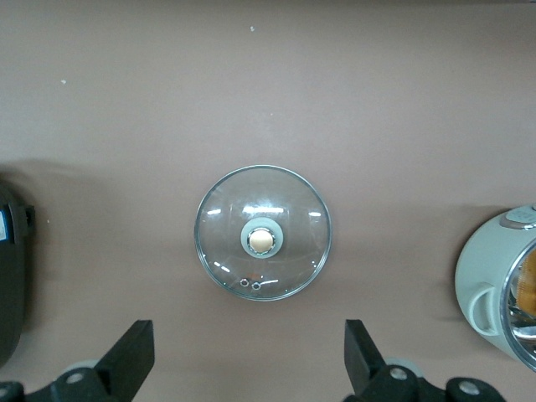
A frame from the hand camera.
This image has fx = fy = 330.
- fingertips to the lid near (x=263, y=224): 15.1 inches
